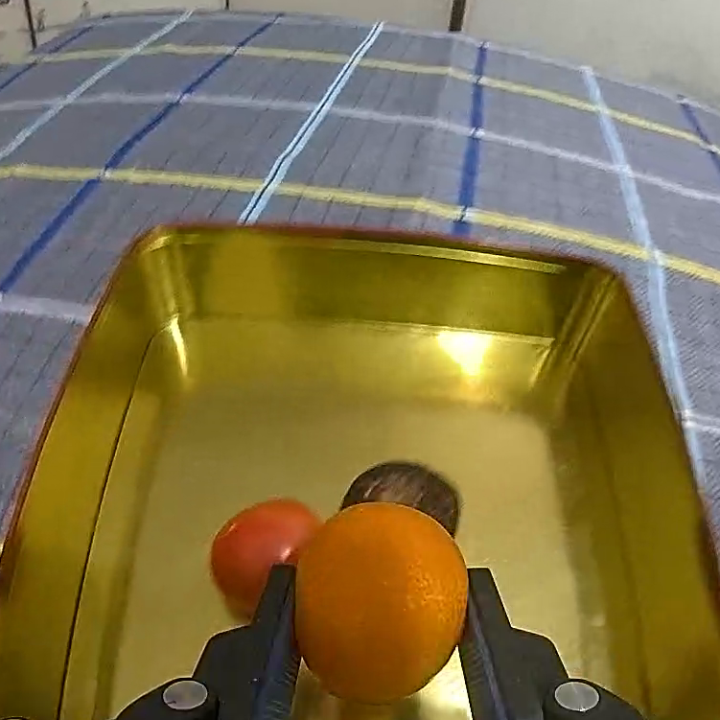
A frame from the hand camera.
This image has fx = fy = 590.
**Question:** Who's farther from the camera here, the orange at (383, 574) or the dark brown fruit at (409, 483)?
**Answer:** the dark brown fruit

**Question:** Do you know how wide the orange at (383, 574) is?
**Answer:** ~3.0 centimeters

